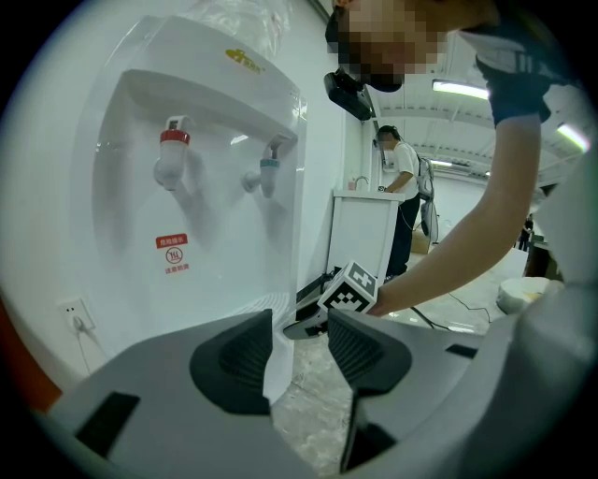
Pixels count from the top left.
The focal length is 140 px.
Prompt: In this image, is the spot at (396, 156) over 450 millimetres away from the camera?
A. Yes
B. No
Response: A

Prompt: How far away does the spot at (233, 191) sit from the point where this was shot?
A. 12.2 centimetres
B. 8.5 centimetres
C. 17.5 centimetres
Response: C

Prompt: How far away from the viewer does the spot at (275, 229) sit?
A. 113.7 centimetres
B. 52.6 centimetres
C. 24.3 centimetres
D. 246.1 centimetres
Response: C

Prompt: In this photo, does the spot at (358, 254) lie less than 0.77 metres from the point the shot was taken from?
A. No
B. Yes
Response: A

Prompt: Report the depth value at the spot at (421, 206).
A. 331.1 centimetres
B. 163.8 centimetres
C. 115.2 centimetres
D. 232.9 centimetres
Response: C

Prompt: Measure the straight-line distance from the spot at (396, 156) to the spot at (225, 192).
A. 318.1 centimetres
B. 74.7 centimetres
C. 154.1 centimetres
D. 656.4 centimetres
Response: C

